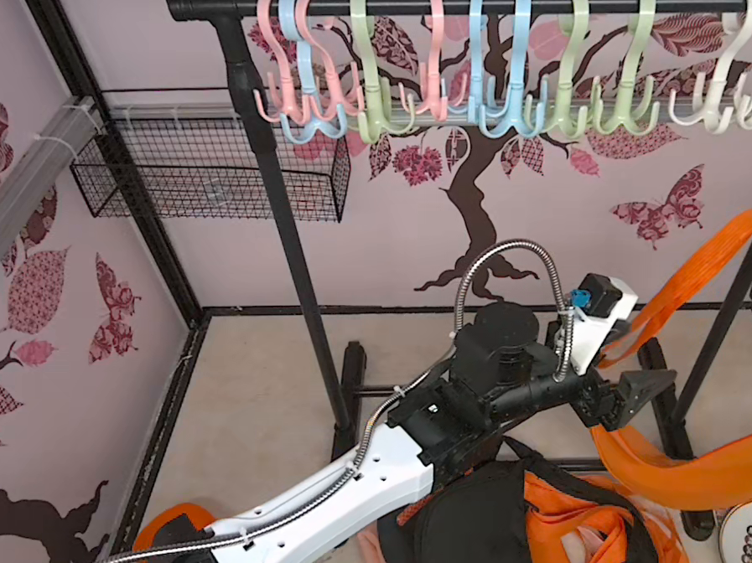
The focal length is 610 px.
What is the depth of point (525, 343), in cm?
50.9
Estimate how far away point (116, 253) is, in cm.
95.0
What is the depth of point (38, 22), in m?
0.805
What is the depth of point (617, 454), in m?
0.796
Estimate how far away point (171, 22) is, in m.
0.525
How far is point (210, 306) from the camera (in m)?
1.278
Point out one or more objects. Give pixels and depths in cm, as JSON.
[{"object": "black wire basket", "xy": [185, 173], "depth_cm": 123.5}, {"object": "blue hook", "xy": [288, 1], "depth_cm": 51.2}]
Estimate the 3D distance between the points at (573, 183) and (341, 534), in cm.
79.4
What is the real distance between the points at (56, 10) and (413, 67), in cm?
47.8
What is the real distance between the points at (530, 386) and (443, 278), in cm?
68.9
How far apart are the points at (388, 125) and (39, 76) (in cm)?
59.2
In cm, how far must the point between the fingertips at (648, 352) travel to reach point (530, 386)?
15.6
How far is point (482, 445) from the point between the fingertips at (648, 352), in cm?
22.6
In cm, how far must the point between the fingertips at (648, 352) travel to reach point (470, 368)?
22.9
